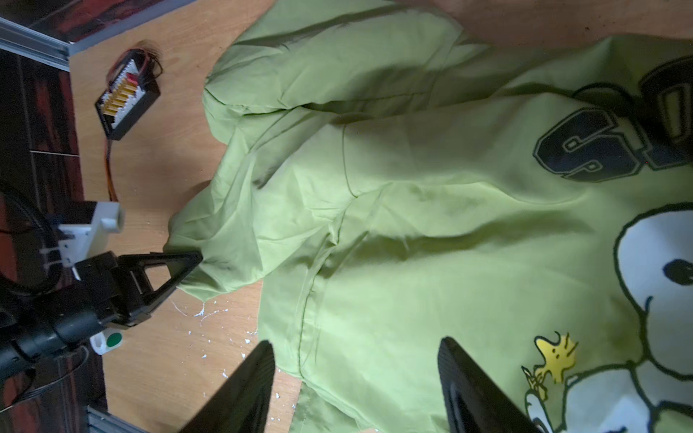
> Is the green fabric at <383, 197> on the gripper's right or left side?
Going by the photo, right.
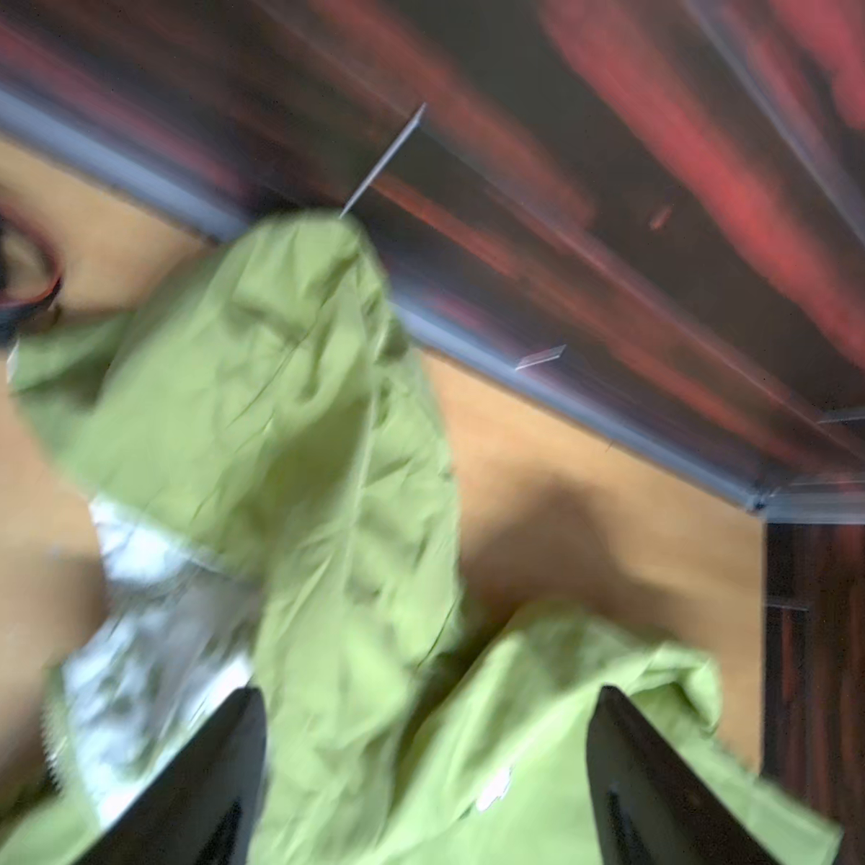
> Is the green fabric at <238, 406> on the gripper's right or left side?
Going by the photo, left.
